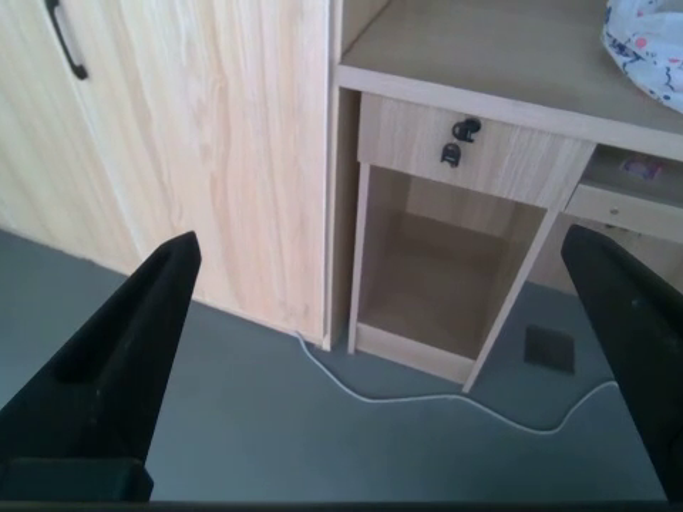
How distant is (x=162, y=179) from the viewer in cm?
82.8

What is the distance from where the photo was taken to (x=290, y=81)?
2.024 feet

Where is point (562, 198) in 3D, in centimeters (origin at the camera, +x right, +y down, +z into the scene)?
(29.0, -7.5, 62.4)

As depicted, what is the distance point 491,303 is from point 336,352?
0.355 m

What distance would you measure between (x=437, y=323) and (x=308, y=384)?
30.8 cm

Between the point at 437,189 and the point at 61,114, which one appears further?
the point at 437,189

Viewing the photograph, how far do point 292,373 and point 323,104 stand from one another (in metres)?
0.619

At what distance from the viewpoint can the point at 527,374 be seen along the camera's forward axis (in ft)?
3.479

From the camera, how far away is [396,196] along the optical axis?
95.6 cm

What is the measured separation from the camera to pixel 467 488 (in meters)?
0.906

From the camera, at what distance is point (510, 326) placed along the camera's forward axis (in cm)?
113.5

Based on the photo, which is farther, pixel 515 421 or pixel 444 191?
pixel 444 191

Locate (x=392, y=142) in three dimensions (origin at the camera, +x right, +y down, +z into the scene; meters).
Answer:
(0.068, -0.153, 0.645)

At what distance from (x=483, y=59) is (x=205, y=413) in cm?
82.2

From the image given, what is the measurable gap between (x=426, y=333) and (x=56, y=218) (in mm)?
851

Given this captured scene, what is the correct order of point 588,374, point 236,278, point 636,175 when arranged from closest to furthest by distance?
1. point 636,175
2. point 236,278
3. point 588,374

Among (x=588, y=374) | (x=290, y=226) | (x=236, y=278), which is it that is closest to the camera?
(x=290, y=226)

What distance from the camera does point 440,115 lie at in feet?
1.945

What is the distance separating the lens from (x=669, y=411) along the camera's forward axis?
8.9 cm

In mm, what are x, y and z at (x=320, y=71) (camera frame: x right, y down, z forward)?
(-26, -231, 594)

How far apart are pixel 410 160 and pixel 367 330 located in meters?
0.459

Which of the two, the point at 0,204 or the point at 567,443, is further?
the point at 0,204

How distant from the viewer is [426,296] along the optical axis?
1042mm
